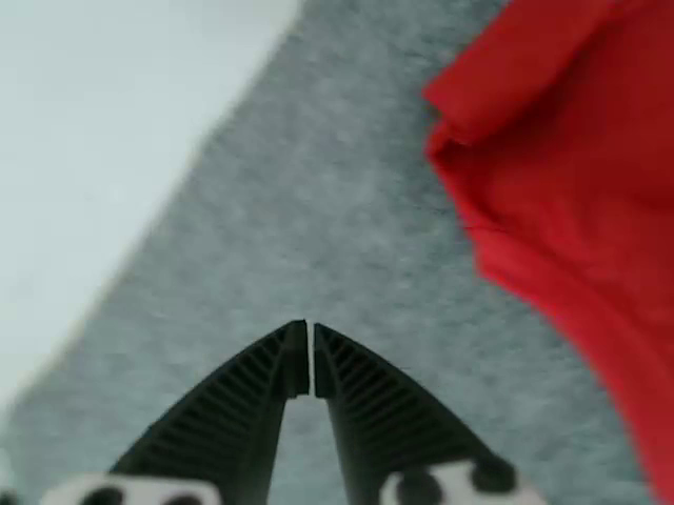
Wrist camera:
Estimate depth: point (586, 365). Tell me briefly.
About 20.8 centimeters from the camera.

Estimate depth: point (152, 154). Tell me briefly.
Roughly 33.4 centimeters from the viewpoint.

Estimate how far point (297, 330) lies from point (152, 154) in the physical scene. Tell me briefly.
~25.5 centimeters

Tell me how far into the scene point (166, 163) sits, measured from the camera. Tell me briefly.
Roughly 34.3 centimeters.

